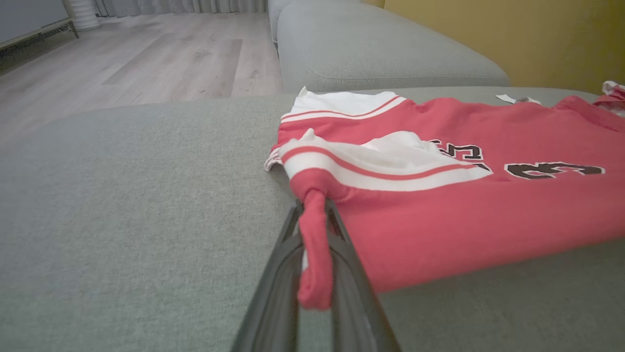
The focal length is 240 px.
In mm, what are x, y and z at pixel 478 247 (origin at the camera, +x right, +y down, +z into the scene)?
(85, 31, 120)

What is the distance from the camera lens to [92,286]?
0.139 metres

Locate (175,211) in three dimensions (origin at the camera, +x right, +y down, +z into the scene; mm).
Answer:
(-104, 19, 179)

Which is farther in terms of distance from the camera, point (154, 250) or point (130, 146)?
point (130, 146)

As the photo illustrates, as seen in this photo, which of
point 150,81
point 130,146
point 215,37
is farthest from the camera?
point 215,37

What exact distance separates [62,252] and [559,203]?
1.080 feet

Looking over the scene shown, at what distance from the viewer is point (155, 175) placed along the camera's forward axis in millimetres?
209

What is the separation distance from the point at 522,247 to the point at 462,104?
20.9cm

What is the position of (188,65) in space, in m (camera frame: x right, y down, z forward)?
(-0.789, -0.772, 1.501)

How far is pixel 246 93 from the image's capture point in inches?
48.38

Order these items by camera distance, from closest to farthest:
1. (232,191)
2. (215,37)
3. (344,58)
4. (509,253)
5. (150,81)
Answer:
1. (509,253)
2. (232,191)
3. (344,58)
4. (150,81)
5. (215,37)

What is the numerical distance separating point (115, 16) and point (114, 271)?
401.9cm

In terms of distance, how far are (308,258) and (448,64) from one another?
680 mm

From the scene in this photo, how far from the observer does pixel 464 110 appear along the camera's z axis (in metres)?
0.269

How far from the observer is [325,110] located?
266mm

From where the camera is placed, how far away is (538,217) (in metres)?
0.134

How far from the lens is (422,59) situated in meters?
0.573

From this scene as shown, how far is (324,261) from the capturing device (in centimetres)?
7.1

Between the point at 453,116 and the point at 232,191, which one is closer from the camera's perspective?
the point at 232,191

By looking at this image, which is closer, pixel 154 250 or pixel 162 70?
pixel 154 250

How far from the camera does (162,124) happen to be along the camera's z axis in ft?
0.917

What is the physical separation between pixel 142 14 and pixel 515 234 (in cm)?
405.0

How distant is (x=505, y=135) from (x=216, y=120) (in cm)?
32.2
